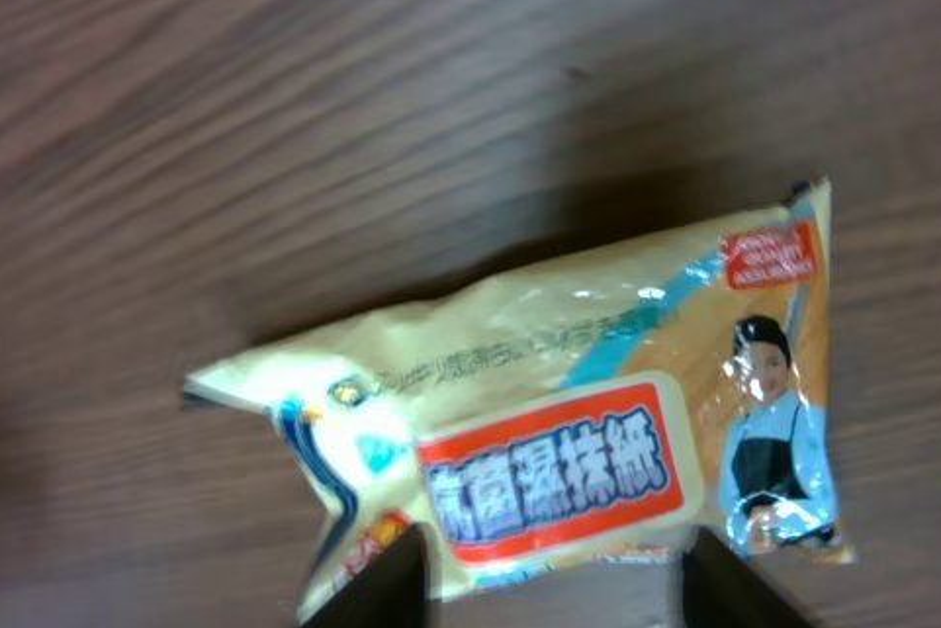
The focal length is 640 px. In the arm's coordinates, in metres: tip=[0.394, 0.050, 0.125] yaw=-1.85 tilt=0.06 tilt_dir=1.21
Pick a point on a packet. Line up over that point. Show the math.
Packet: pixel (566, 413)
Where the gripper would land: (572, 330)
Gap right in the picture ≈ -0.001 m
Gap up in the picture ≈ -0.021 m
Picture right, in the arm's axes = (cos(yaw), sin(yaw)) = (cos(-1.85), sin(-1.85)) = (-0.276, -0.961)
Picture up, in the arm's axes = (-sin(yaw), cos(yaw)) = (0.961, -0.276)
Move = gap right × picture right + gap up × picture up = -0.001 × (-0.276, -0.961) + (-0.021) × (0.961, -0.276) = (-0.020, 0.007) m
Target = tip + move = (0.394, 0.050) + (-0.020, 0.007) = (0.374, 0.057) m
Distance to move = √((-0.020)² + 0.007²) = 0.021 m
Lined up before moving (within 0.02 m)? 0.021 ≥ 0.02, so no
